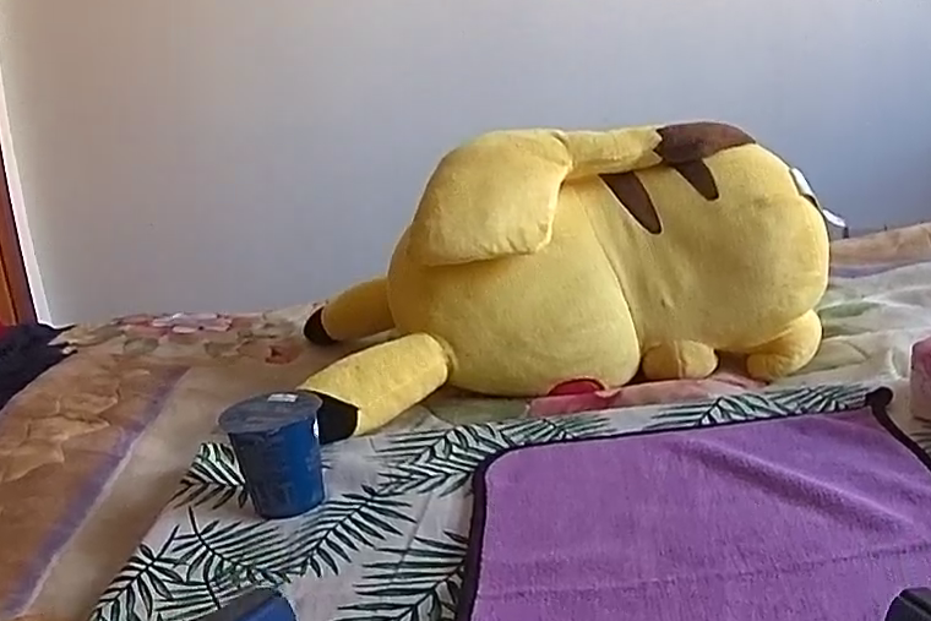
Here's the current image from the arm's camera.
To reach the plush in this image, which way should the blue cup go vertically? up
Pick the blue cup as your reference: is the plush to the left or to the right in the frame? right
